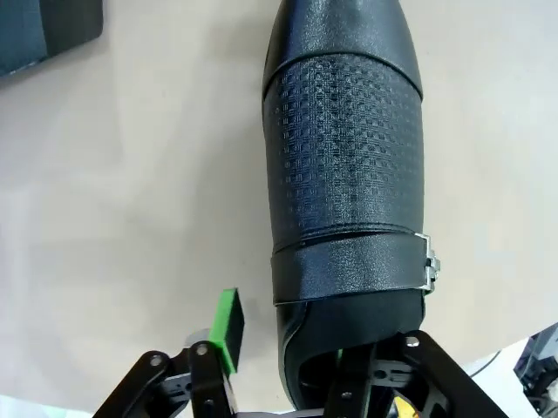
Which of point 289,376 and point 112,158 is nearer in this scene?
point 289,376

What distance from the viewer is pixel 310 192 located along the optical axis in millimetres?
120

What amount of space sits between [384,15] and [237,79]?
0.082m

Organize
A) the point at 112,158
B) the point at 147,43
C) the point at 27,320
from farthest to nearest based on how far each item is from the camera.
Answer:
the point at 27,320
the point at 112,158
the point at 147,43

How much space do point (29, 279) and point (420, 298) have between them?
0.880 feet

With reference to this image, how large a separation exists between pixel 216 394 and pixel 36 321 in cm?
24.0

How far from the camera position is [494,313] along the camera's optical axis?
0.259m

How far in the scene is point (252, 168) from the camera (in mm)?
178

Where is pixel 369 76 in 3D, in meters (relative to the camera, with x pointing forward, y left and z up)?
(0.118, -0.037, 0.057)

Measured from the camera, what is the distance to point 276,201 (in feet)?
0.429

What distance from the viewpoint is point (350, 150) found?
117 mm

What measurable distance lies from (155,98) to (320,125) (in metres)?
0.096

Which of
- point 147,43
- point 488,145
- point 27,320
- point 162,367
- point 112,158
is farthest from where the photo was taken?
point 27,320

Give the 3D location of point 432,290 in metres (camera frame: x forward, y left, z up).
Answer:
(0.122, -0.065, -0.033)

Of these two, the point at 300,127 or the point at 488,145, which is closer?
the point at 300,127

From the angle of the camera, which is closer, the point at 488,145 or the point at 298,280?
the point at 298,280

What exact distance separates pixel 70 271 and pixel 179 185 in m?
0.111

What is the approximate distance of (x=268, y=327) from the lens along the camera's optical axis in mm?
227

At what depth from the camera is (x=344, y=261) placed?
11.0 cm

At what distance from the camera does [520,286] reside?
24.9cm

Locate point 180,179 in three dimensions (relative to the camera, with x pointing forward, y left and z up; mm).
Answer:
(176, 57, 20)

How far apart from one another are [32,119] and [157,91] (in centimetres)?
8.9

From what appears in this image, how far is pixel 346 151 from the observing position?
0.118 metres
